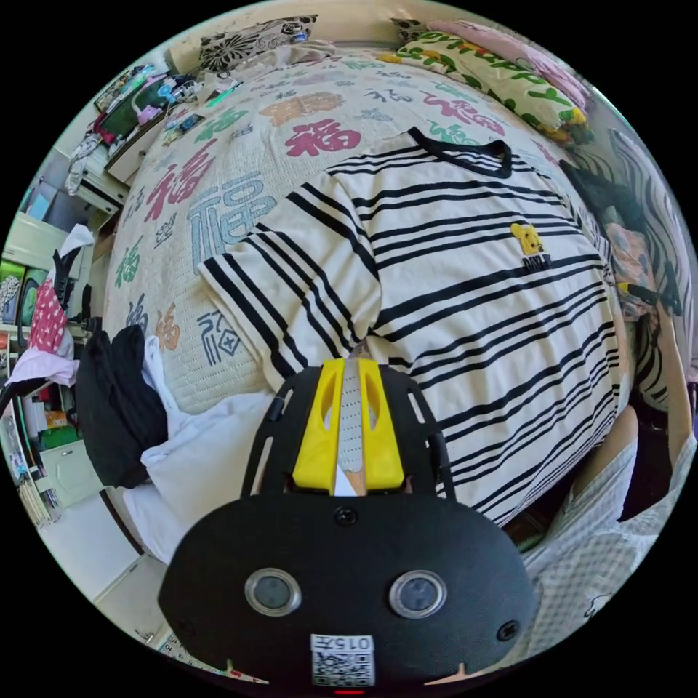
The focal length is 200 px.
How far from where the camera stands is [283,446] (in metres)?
0.070

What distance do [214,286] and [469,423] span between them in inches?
14.06

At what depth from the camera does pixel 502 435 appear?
22.3cm

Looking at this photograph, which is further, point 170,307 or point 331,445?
point 170,307

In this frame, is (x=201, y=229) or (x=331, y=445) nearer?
(x=331, y=445)

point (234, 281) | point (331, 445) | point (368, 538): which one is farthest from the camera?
point (234, 281)

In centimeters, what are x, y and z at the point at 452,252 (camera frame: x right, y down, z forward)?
(13.0, -13.2, 22.3)

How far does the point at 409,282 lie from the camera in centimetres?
22.3

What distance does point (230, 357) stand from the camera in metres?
0.226

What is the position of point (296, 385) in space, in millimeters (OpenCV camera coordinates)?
(-27, 14, 97)

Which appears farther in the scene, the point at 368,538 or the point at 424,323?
the point at 424,323

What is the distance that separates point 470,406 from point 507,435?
85 millimetres

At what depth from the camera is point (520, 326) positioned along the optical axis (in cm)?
22.3

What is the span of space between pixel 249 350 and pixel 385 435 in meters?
0.207

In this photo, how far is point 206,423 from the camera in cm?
16.8

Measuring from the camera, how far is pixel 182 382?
227 mm

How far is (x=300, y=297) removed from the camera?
0.742 feet

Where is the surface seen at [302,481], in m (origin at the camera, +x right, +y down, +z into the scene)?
(-0.016, 0.042, 0.060)

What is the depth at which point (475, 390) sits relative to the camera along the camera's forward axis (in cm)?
22.3

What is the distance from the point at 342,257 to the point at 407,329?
11.3 centimetres

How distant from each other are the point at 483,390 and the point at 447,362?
0.063 meters

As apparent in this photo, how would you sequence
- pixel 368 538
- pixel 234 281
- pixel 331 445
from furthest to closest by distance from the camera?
pixel 234 281 > pixel 331 445 > pixel 368 538

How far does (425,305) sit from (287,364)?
6.70 inches
